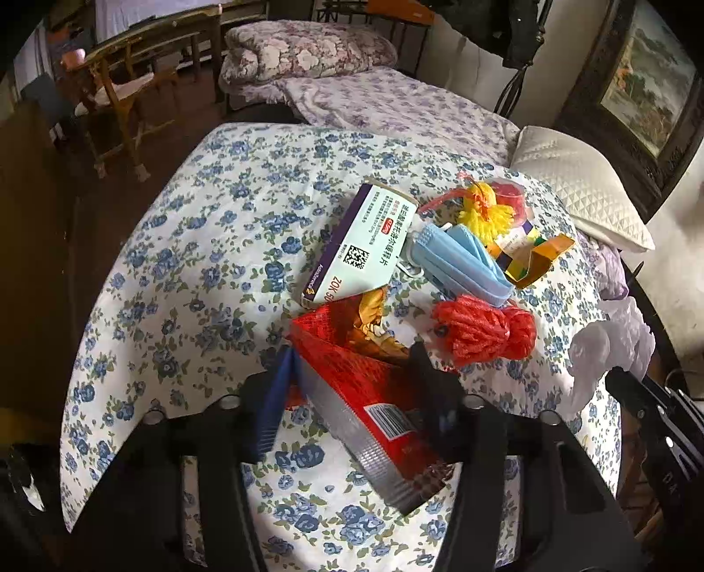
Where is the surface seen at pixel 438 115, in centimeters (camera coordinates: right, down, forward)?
(31.5, -60.9, 82.3)

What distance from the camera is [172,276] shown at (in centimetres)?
16.8

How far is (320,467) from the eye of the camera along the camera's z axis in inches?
4.75

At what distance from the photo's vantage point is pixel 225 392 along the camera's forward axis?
0.136 m

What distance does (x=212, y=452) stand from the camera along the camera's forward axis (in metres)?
0.052

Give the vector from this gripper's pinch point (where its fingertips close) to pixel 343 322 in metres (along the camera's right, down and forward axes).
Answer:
(-0.004, -0.015, 0.000)

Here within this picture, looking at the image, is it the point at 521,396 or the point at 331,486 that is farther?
the point at 521,396

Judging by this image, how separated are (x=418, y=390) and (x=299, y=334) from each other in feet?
0.192

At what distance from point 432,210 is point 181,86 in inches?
106.58

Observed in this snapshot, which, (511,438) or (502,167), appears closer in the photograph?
(511,438)

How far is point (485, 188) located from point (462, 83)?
1427mm

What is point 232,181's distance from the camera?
22.5 cm

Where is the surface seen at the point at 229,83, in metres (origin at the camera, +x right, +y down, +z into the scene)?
(-0.556, -0.896, 0.890)

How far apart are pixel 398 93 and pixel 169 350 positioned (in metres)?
1.189

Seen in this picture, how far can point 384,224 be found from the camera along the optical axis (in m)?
0.183

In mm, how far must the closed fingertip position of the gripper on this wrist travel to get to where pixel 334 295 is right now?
38

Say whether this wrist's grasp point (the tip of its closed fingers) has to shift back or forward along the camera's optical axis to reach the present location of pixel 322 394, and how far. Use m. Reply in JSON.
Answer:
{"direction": "back", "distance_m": 0.031}

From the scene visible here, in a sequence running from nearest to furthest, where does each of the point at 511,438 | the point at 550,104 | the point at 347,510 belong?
the point at 511,438
the point at 347,510
the point at 550,104

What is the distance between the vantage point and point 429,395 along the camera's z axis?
8.2cm

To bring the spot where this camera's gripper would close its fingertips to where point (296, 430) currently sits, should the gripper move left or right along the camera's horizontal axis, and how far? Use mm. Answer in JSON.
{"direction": "left", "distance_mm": 31}

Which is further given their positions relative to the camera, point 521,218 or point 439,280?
point 521,218

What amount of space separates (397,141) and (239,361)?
0.286 meters

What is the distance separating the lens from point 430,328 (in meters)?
0.172

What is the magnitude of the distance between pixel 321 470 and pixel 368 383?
0.229 ft

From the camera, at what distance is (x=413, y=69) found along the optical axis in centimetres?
130.5

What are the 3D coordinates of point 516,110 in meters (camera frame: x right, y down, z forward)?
(0.813, -0.852, 0.966)

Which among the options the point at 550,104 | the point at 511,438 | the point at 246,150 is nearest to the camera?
the point at 511,438
